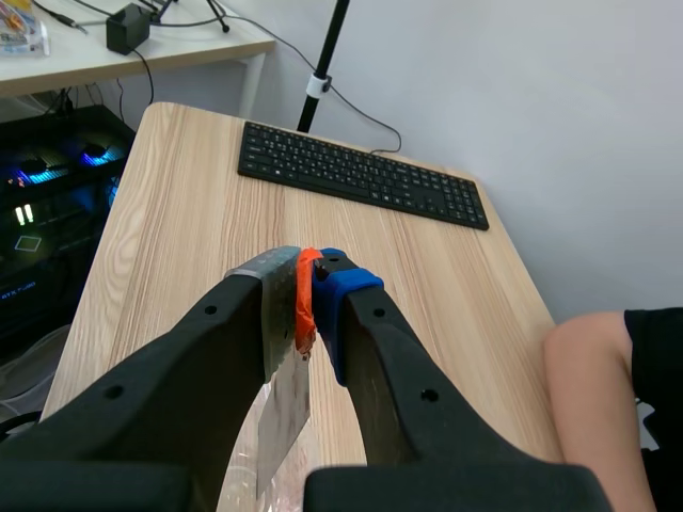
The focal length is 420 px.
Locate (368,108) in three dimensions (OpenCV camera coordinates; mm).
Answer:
(43, -306, 877)

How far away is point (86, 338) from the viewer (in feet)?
1.195

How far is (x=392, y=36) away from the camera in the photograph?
773mm

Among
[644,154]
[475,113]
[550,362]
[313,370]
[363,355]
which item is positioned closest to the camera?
[363,355]

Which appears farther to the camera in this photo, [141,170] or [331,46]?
[331,46]

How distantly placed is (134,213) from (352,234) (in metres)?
0.272

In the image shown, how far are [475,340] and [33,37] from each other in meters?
0.741

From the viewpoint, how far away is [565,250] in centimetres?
75.3

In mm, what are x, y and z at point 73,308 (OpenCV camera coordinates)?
(-709, 143, 1065)

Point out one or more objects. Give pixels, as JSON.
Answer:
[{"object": "plate", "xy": [283, 411]}]

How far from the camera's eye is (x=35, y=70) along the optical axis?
0.569 metres

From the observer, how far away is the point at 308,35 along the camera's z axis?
0.852 m

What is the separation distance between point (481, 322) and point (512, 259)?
0.171 m

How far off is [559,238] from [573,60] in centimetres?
29.7

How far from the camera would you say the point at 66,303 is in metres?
1.054

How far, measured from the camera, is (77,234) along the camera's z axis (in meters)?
1.006

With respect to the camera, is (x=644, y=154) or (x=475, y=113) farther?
(x=475, y=113)

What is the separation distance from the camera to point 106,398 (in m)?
0.061
